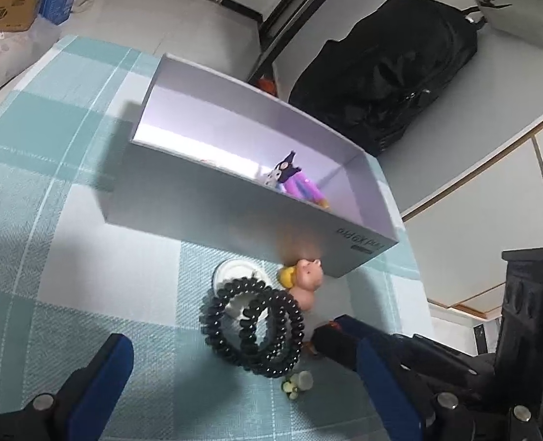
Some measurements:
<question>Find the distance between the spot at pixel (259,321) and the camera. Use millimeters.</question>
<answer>It's 174 millimeters away.</answer>
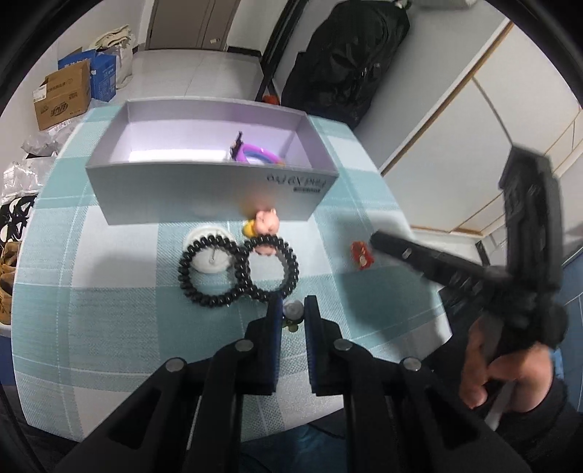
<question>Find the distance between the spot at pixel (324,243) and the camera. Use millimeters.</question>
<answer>It's 207 millimeters away.</answer>
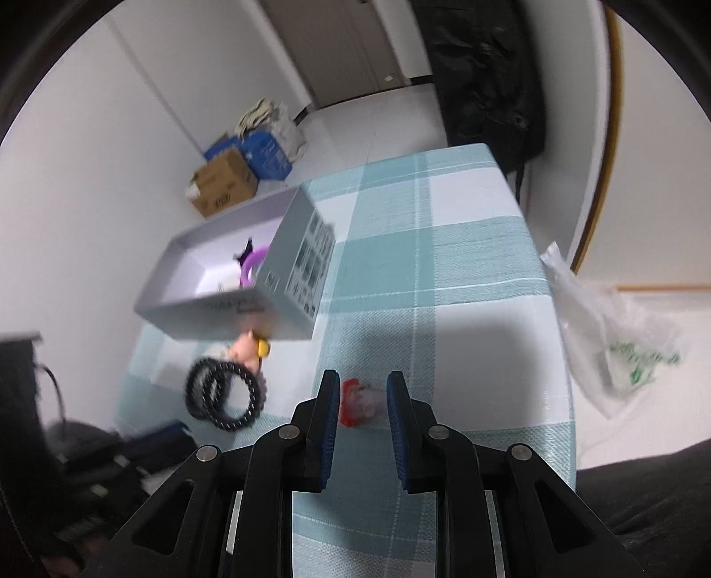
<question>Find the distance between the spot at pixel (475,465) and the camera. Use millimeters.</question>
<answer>It's 61 millimeters away.</answer>
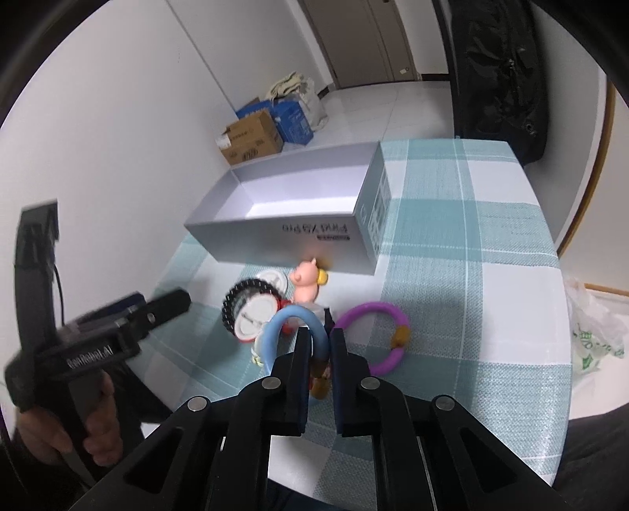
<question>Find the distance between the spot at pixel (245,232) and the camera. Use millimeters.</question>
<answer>It's 190 millimeters away.</answer>
